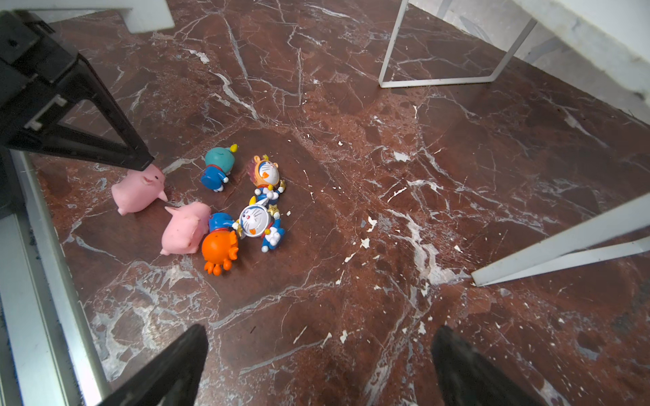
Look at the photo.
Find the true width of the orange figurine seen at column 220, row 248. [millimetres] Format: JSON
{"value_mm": 29}
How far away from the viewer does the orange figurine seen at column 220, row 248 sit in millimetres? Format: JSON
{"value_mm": 190}
